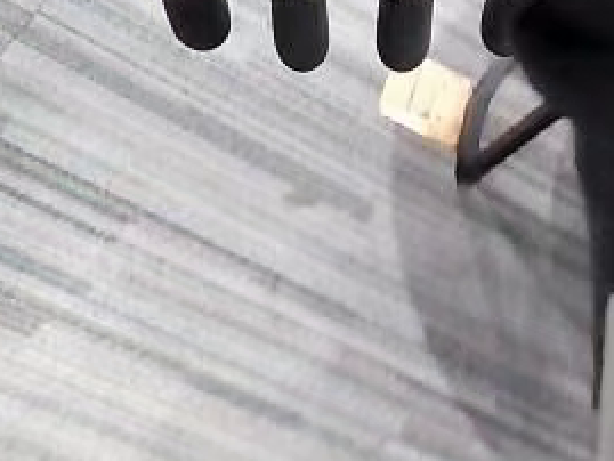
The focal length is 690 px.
[request] does the camera sit more than 30 centimetres from the surface at (174, 350)
True or false?
[reply] True
[request] does the camera sit more than 100 centimetres from the surface at (97, 243)
True or false?
[reply] False
[request] does the camera sit more than 30 centimetres from the grey carpet at (78, 302)
True or false?
[reply] True
[request] does the camera sit more than 30 centimetres from the surface at (19, 227)
True or false?
[reply] True
[request] does the camera sit more than 170 centimetres from the surface at (115, 14)
True or false?
[reply] False
[request] does the camera sit more than 30 centimetres from the surface at (359, 448)
True or false?
[reply] True
